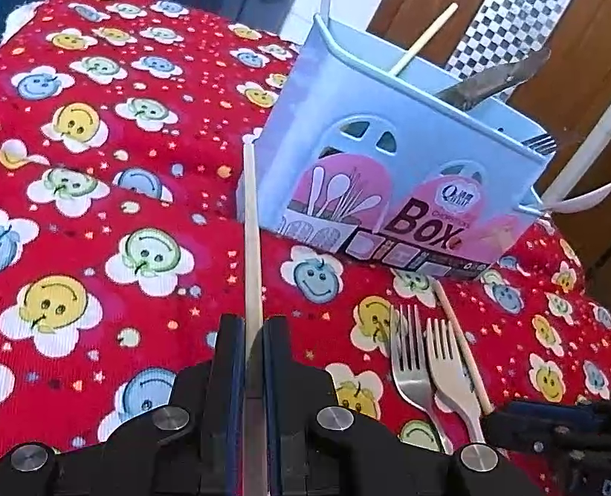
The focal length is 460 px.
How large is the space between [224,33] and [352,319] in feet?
1.138

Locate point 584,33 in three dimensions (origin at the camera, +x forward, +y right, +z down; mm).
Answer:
(1216, 965, -686)

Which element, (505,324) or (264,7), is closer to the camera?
(505,324)

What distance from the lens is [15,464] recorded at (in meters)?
0.062

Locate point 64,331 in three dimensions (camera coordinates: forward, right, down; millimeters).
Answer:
(156, -91, 34)

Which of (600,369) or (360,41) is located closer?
(360,41)

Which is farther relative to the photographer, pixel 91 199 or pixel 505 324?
pixel 505 324

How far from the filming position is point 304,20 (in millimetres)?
1549

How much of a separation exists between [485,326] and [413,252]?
2.79 inches

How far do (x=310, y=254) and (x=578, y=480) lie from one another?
0.180 metres

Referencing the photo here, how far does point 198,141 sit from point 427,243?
6.18 inches

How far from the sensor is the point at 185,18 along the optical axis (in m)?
0.425

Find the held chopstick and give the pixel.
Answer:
[256, 370]

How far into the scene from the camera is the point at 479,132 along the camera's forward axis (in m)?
0.218

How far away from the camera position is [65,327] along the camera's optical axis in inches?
6.23

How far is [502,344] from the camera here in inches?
10.90

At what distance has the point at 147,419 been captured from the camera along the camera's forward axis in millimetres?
80

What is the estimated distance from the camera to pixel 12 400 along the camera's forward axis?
0.129 meters
